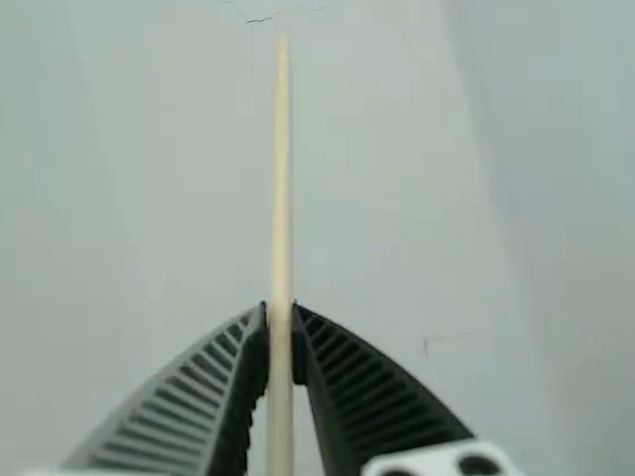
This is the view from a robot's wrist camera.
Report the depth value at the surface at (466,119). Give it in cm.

49.9

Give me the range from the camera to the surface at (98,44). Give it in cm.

51.0

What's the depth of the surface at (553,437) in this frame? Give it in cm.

48.8

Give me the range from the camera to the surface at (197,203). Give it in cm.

51.5

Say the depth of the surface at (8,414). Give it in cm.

49.1

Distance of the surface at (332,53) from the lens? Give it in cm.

50.8

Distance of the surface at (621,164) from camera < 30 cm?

No

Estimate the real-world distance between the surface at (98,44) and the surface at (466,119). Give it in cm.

36.8

